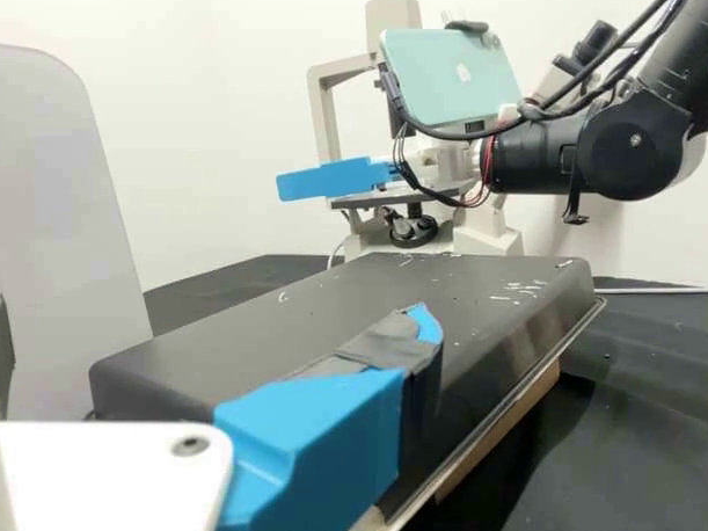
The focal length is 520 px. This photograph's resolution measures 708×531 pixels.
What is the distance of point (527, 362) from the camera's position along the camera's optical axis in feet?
1.227

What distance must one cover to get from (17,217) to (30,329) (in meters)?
0.084

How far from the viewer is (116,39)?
3.496 feet

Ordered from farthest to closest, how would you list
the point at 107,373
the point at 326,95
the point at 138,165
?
the point at 138,165, the point at 326,95, the point at 107,373

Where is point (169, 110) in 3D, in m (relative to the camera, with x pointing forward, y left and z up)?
(1.159, 0.412, 0.346)

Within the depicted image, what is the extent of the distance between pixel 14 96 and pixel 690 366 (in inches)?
23.88

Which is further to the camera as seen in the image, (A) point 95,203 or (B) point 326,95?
(B) point 326,95

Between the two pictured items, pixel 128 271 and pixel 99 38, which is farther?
pixel 99 38

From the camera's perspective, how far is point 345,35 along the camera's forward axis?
1.009 m

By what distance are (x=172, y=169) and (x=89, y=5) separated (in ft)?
1.137

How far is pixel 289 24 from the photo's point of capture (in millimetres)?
1092

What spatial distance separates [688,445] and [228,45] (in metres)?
1.186

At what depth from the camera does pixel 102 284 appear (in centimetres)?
43.6

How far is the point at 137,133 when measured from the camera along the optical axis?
1.106 meters

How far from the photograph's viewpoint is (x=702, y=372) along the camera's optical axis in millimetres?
472

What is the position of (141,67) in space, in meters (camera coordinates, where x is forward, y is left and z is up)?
(1.108, 0.452, 0.421)

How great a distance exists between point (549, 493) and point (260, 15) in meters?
1.100

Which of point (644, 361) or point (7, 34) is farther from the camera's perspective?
point (7, 34)

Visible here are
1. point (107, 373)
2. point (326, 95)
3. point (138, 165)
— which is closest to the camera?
point (107, 373)

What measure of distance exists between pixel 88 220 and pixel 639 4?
709 mm

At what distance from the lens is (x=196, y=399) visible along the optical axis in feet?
1.004

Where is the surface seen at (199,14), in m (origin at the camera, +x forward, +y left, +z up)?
(1.210, 0.358, 0.583)

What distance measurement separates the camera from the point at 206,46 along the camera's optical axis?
122.5cm
